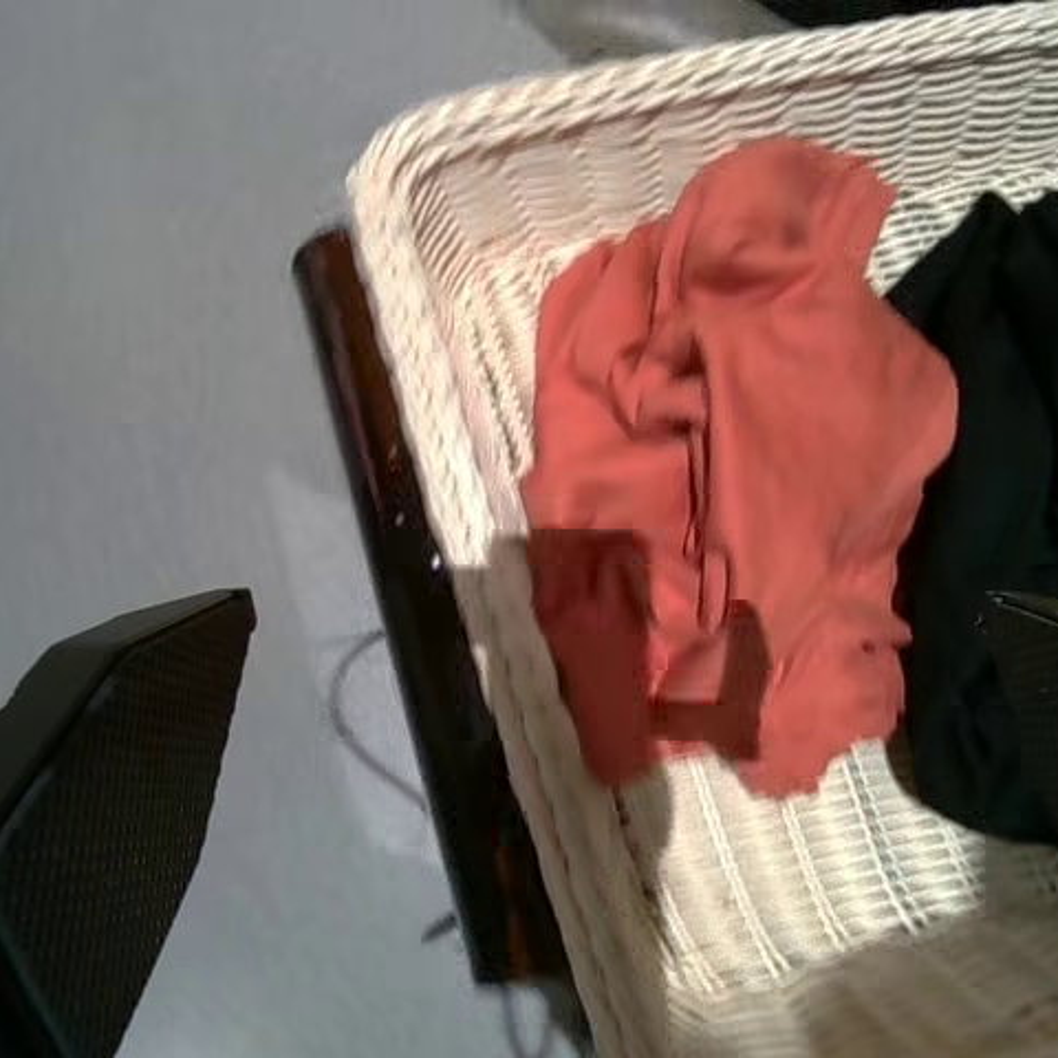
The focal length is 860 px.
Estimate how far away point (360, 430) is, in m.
0.305
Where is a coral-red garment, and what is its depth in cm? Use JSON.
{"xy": [737, 439], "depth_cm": 23.5}
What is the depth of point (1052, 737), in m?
0.090
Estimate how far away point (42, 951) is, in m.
0.068
